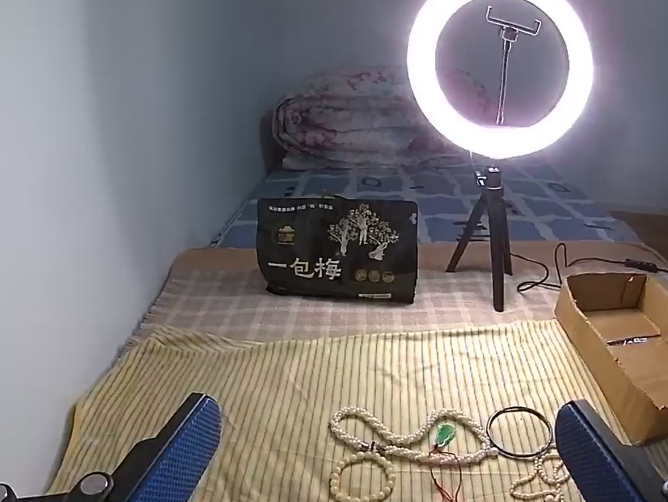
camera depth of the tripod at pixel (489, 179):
55 centimetres.
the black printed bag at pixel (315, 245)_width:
14 centimetres.
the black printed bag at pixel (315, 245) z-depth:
57 centimetres.
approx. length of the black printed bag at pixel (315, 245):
24 centimetres.
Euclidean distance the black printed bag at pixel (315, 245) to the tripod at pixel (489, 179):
26 centimetres.
